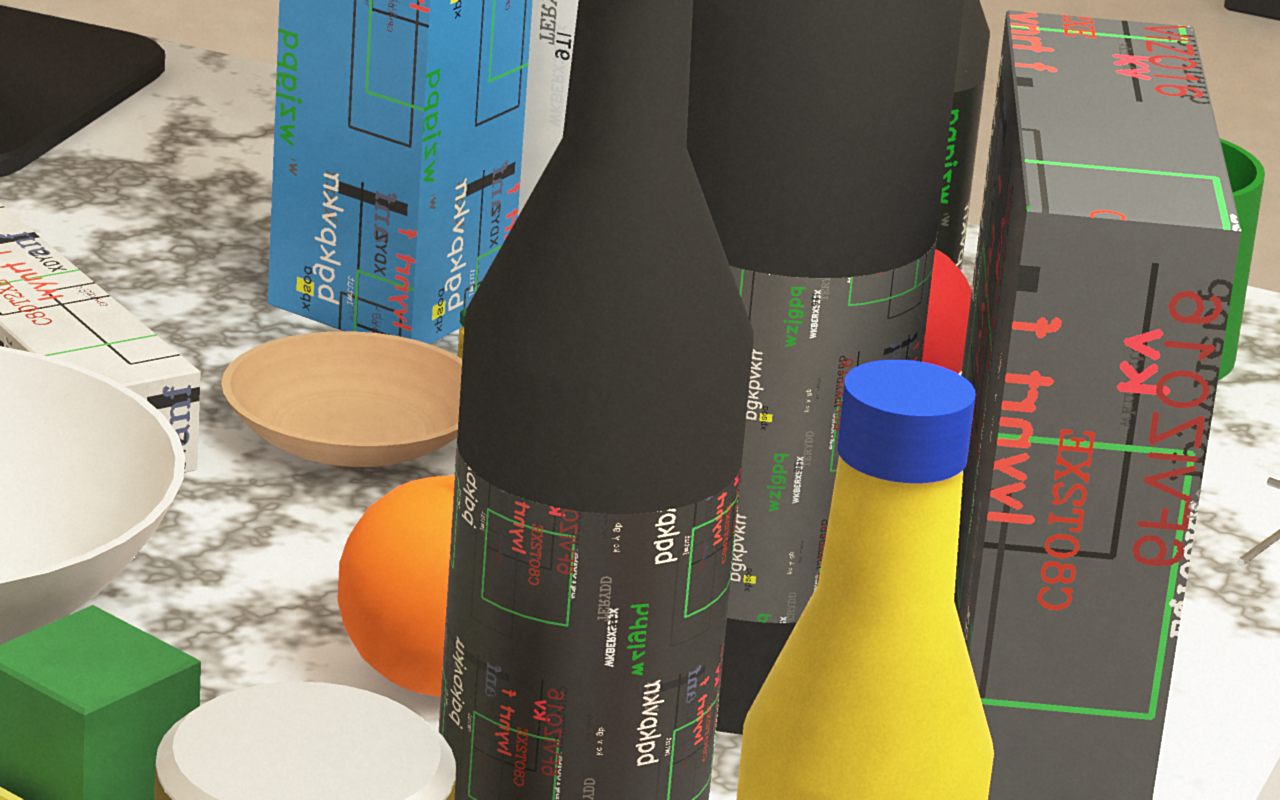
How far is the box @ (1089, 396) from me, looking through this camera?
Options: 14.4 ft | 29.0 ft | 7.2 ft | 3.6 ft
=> 3.6 ft
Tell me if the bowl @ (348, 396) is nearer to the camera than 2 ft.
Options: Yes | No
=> No
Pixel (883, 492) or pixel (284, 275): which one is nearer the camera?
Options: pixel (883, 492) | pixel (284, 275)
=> pixel (883, 492)
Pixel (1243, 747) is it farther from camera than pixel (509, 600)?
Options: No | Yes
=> Yes
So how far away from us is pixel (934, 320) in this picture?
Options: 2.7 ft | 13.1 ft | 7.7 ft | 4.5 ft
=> 4.5 ft
